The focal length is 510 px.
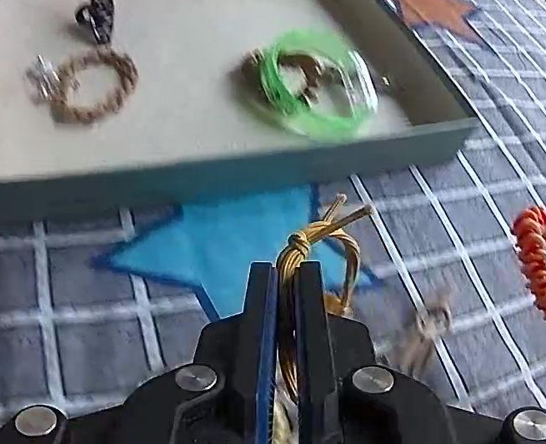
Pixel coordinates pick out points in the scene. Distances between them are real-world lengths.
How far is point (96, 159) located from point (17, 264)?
7.1 centimetres

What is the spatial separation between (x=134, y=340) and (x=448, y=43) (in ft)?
1.167

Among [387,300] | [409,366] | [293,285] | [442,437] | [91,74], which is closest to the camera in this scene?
[442,437]

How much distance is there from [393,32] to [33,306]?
0.301m

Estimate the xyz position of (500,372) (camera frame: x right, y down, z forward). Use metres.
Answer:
(0.112, 0.079, 0.233)

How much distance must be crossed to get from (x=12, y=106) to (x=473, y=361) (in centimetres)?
28.1

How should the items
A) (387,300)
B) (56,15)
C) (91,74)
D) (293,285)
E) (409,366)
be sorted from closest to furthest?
(293,285)
(409,366)
(387,300)
(91,74)
(56,15)

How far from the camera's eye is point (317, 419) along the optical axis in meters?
0.077

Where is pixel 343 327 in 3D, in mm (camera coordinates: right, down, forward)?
(13, 21, 99)

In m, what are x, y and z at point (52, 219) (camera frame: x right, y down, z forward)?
(-0.104, 0.001, 0.227)

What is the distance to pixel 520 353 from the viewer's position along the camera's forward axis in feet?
0.795

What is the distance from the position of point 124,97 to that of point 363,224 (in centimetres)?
15.2

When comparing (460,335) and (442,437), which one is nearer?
(442,437)

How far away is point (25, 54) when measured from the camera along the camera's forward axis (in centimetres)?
28.7

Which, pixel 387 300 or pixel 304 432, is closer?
pixel 304 432

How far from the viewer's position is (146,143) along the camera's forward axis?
26.7 centimetres

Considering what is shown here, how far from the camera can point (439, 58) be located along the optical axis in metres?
0.393

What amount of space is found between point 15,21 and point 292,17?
20.9cm

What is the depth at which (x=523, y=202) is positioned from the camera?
1.020 ft

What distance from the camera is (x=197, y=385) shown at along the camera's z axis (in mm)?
80

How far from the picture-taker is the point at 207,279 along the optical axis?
234 millimetres

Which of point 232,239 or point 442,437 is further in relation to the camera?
point 232,239

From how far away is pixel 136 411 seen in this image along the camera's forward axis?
0.074m
